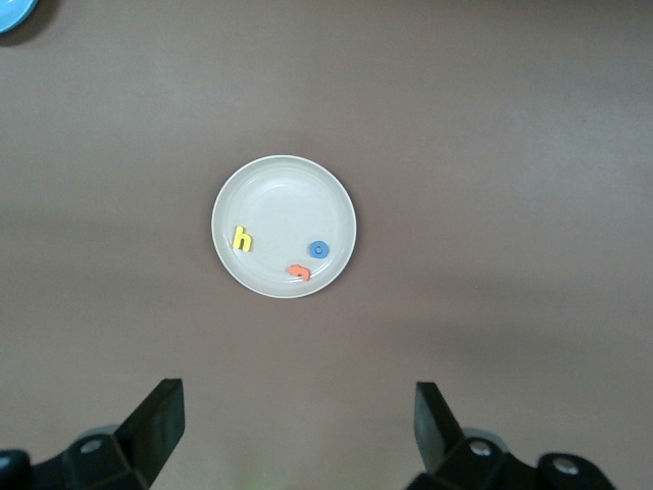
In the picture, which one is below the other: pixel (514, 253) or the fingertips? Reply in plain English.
The fingertips appear below pixel (514, 253) in the picture.
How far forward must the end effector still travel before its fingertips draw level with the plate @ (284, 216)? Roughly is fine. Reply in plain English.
Still 0.40m.
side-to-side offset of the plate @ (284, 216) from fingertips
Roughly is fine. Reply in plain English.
Roughly 0.05m left.
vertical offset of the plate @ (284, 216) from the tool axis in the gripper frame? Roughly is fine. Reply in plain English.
A correction of 0.06m up.
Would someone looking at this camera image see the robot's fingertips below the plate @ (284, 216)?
Yes.
